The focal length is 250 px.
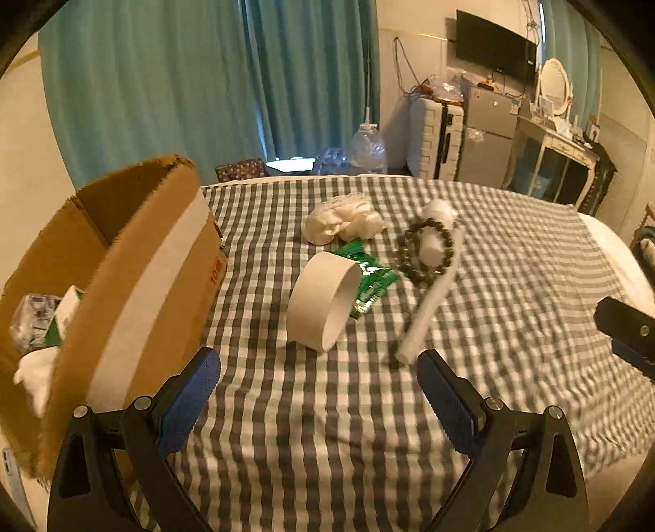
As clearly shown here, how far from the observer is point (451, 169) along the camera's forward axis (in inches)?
52.59

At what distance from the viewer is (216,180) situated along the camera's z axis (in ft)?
3.928

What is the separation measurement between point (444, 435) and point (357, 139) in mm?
1424

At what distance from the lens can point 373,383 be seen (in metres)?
0.168

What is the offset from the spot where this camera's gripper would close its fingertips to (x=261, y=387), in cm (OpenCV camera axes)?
(-4.2, 4.4, 3.5)

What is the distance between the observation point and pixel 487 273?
0.222 meters

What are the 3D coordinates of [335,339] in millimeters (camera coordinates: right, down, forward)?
(12, 48, 192)

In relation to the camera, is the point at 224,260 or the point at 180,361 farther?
the point at 224,260

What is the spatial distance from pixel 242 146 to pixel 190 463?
1700 mm

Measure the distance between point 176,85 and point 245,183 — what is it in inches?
34.88

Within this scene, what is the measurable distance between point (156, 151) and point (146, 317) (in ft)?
2.961

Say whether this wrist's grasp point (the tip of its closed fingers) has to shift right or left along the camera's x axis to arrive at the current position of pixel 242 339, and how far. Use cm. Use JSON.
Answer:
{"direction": "left", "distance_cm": 6.2}

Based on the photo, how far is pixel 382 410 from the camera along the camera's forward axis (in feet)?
0.502

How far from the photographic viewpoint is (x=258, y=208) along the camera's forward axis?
313 millimetres

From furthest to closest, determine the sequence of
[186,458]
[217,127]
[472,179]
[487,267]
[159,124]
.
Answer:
[472,179], [217,127], [159,124], [487,267], [186,458]

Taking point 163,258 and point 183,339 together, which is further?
point 183,339

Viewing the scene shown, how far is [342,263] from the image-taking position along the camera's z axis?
0.565ft

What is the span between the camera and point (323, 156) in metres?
1.440

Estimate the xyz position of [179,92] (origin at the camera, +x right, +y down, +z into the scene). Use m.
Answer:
(-0.592, -0.786, 0.723)

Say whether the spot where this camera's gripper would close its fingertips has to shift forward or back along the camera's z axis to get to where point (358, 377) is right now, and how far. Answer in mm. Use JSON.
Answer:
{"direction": "forward", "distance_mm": 41}

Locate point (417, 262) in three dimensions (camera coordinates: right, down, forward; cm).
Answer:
(9.9, -1.6, 24.2)

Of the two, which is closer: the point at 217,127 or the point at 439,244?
the point at 439,244

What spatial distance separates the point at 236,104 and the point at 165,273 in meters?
1.587

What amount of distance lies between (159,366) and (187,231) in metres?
0.096

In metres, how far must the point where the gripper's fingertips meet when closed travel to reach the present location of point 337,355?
0.060

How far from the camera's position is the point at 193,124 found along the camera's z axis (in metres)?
0.880

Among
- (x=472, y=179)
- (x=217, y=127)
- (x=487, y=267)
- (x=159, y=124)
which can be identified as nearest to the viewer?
(x=487, y=267)
